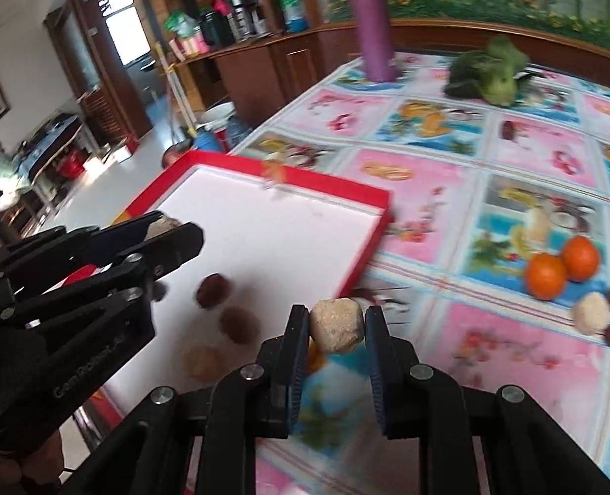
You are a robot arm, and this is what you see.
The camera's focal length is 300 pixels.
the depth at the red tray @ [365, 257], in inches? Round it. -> 8 in
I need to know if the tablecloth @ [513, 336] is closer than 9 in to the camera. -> yes
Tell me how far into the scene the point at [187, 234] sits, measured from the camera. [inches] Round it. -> 6 in
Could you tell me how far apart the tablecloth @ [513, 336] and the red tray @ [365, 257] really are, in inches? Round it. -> 5 in
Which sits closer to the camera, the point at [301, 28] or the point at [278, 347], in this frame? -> the point at [278, 347]
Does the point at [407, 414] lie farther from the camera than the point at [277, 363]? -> no
